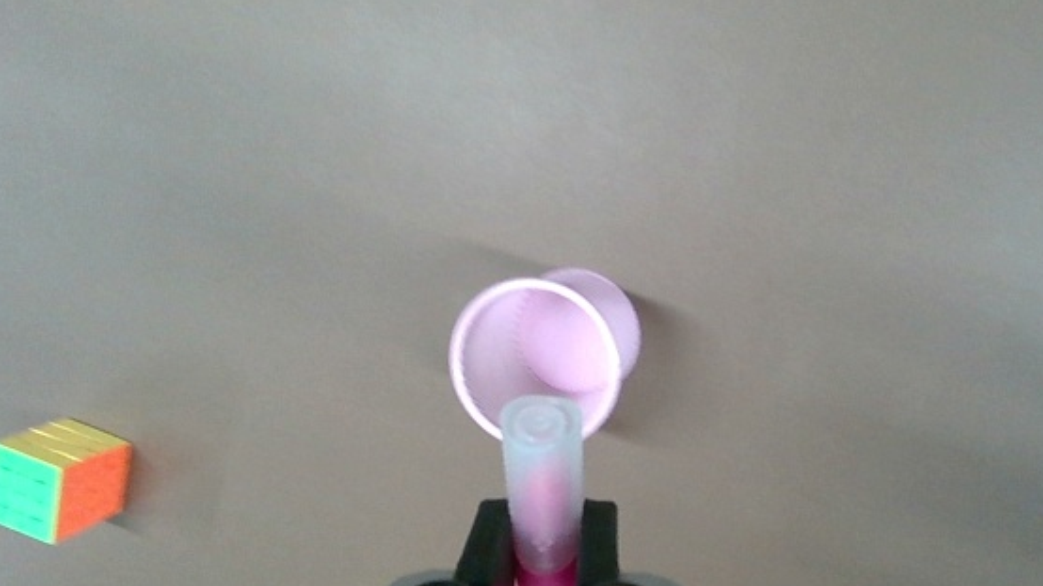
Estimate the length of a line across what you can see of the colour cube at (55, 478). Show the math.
Real size: about 8.7 cm
Edges: (40, 540), (70, 421)
Apparent size = sqrt((70 - 40)^2 + (540 - 421)^2) = 123 px
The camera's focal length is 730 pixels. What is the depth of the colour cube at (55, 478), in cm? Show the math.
Depth = focal length * real size / apparent size = 730 * 8.7 / 123 = 51.6 cm
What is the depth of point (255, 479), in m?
0.531
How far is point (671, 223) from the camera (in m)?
0.441
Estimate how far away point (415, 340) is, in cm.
48.8
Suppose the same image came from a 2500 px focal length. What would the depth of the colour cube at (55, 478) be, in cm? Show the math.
Depth = focal length * real size / apparent size = 2500 * 8.7 / 123 = 176.8 cm
